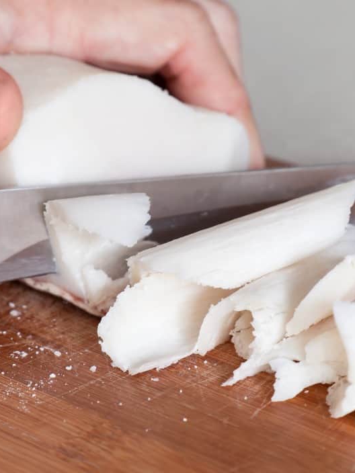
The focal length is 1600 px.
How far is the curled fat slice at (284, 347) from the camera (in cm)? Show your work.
Edge pixels: (231, 375), (333, 327)
Actual size: about 3.1 cm
Size in the image = sqrt((333 - 231)^2 + (375 - 327)^2) = 113 px
Depth = focal length * actual size / size in the image = 1600 * 3.1 / 113 = 43.9 cm
